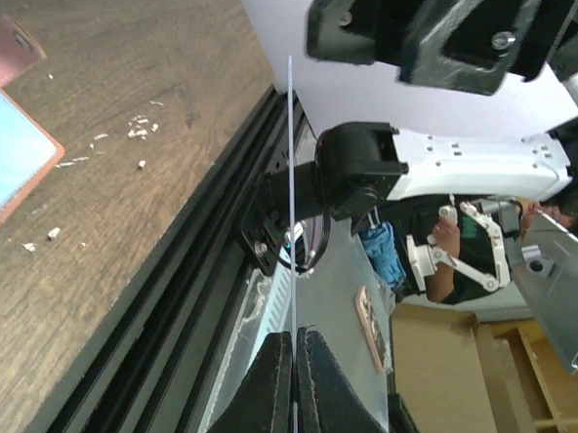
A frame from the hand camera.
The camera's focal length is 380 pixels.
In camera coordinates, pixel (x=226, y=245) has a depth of 35.0 cm.
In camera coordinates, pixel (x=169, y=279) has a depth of 27.6 cm.
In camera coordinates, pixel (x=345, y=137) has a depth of 38.5 cm.
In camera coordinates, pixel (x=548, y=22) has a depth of 15.3 cm.
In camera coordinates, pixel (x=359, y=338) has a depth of 63.8 cm.
